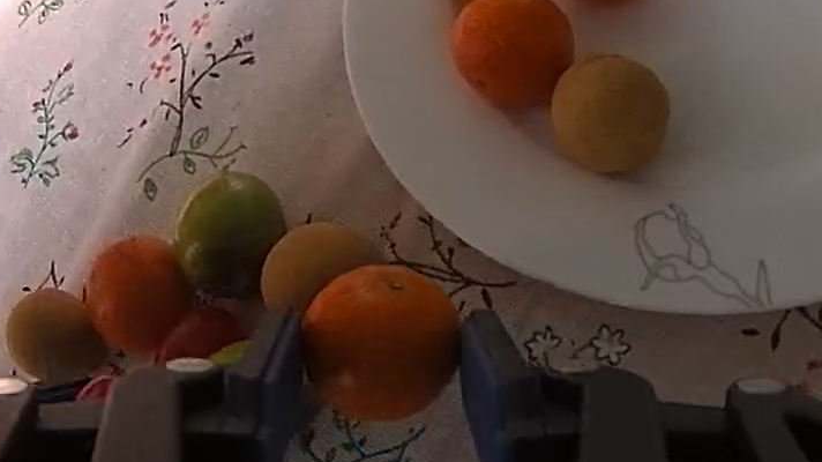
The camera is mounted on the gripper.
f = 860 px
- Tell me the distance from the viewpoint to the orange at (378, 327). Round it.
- approximately 13 centimeters
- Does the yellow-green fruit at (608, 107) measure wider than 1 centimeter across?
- yes
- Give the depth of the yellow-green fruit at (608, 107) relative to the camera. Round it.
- approximately 18 centimeters
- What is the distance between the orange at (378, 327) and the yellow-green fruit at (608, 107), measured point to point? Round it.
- approximately 8 centimeters
